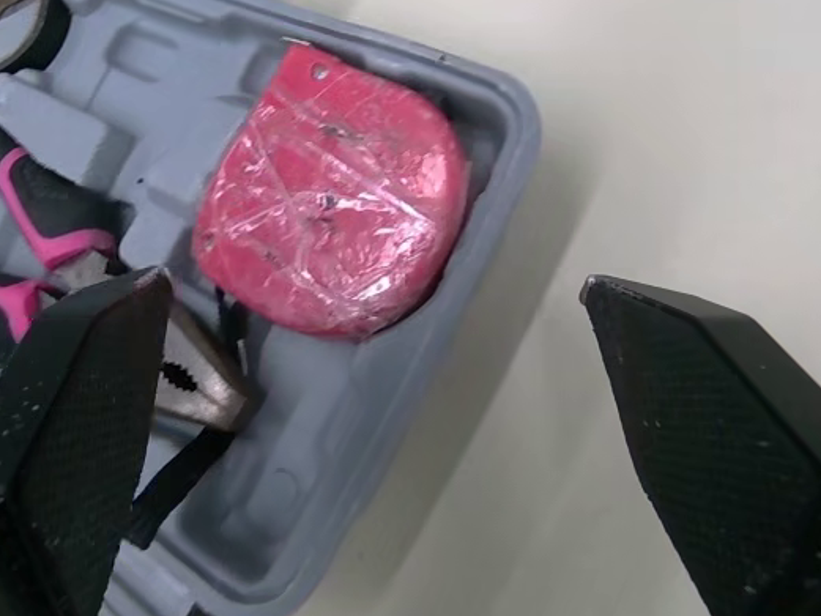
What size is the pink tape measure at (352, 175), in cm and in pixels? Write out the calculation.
Real size ≈ 5.6 cm
Endpoints: (275, 323), (400, 85)
Apparent size = √((400 − 275)² + (323 − 85)²) = 269 px
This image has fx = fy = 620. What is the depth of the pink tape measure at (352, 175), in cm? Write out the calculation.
Depth = focal length × real size ÷ apparent size = 620 × 5.6 ÷ 269 = 12.9 cm
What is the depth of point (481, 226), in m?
0.12
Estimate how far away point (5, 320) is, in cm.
15.0
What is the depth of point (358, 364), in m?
0.12
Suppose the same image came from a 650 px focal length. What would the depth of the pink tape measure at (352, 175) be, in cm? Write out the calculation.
Depth = focal length × real size ÷ apparent size = 650 × 5.6 ÷ 269 = 13.5 cm
